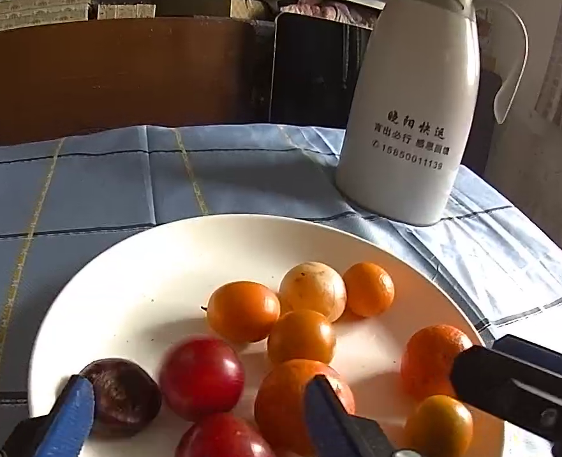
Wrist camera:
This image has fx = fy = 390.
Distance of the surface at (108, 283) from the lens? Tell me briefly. The surface at (108, 283) sits 21.2 centimeters from the camera.
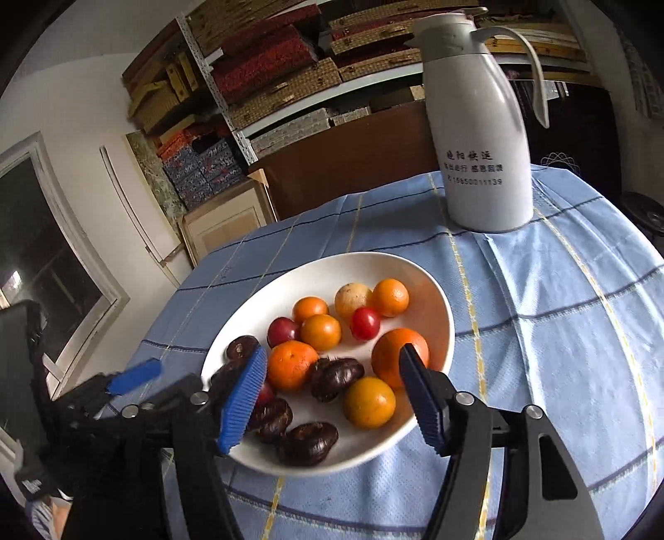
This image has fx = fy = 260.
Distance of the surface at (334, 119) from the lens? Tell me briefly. The surface at (334, 119) sits 97.7 centimeters from the camera.
